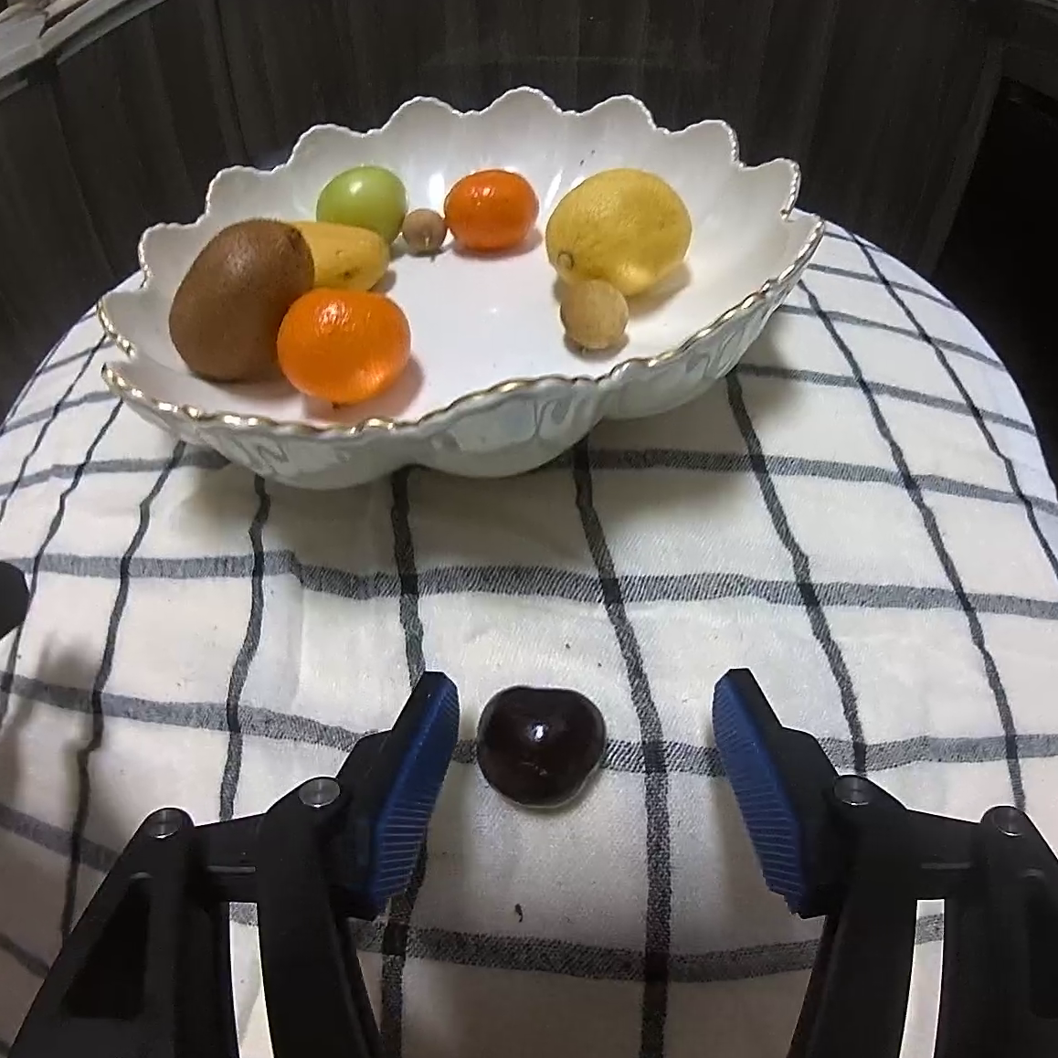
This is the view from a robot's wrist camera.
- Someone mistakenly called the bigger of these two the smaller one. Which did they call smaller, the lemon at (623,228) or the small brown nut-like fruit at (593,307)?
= the lemon
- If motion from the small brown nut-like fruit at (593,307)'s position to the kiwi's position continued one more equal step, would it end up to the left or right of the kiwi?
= left
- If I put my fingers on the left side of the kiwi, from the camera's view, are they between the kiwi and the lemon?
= no
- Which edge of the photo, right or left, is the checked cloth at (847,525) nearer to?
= right
